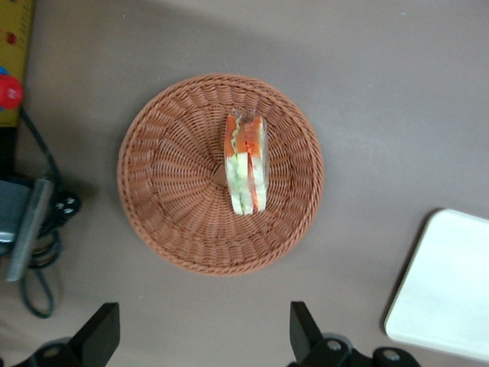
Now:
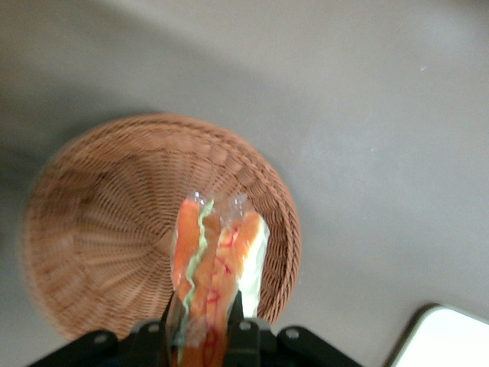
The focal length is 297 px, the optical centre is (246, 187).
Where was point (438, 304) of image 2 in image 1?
[442, 208]
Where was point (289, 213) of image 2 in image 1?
[311, 136]
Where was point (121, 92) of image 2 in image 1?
[173, 65]
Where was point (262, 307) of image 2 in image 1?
[298, 216]
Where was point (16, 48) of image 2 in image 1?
[96, 44]
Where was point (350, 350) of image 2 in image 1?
[373, 254]
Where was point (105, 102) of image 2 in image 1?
[161, 75]
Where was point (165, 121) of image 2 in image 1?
[211, 78]
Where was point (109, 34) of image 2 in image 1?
[159, 23]
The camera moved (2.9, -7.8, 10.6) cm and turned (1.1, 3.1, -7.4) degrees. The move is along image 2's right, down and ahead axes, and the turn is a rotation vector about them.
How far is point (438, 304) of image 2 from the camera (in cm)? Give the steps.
In image 1: (442, 208)
Lens distortion: small
With the camera's turn undone = (442, 208) rotated by (-1.1, -3.1, 7.4) degrees = (416, 236)
Shift in y = 236 - 304 = -68 px
Pixels from centre = 236 - 187 = 49 px
Depth = (focal length * move down - pixels from centre * move ahead) / shift = (297 * (-7.8) - 49 * 10.6) / (-68) = (-2316.6 - 519.4) / (-68) = -2836 / (-68) = 41.7 cm
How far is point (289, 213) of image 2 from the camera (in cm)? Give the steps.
In image 1: (311, 136)
Lens distortion: small
With the camera's turn undone = (311, 136) rotated by (-1.1, -3.1, 7.4) degrees = (300, 150)
Shift in y = 150 - 213 = -63 px
Pixels from centre = 150 - 187 = -37 px
Depth = (focal length * move down - pixels from centre * move ahead) / shift = (297 * (-7.8) - (-37) * 10.6) / (-63) = (-2316.6 - (-392.2)) / (-63) = -1924.4 / (-63) = 30.5 cm
